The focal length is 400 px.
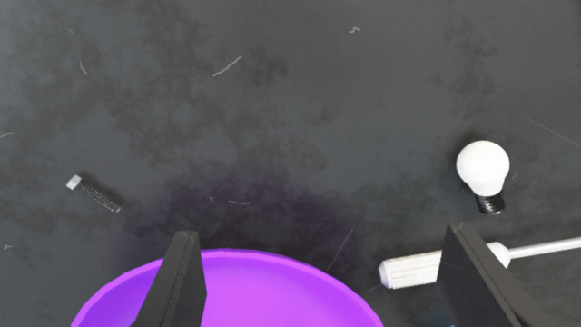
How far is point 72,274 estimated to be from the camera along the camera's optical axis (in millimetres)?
215

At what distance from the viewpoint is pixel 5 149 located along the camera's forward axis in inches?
7.10

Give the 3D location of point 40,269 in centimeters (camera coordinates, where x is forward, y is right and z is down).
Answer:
(21.3, -13.4, 5.6)

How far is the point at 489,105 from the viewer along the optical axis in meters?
0.177

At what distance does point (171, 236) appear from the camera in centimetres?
20.5

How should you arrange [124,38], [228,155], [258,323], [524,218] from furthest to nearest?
[258,323] → [524,218] → [228,155] → [124,38]

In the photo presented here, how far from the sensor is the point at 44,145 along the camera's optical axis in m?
0.180

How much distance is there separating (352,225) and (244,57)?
10.0 cm

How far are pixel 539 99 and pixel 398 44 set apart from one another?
0.070 meters

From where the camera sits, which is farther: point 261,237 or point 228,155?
point 261,237

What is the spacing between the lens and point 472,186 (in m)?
0.180

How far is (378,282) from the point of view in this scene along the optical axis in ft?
0.734

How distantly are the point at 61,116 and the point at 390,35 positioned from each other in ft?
0.475

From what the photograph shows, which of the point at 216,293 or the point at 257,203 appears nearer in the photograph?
the point at 257,203

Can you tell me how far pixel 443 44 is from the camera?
0.164 meters

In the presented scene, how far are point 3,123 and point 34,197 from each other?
1.52 inches

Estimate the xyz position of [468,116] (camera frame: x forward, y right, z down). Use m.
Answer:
(0.179, 0.080, -0.021)
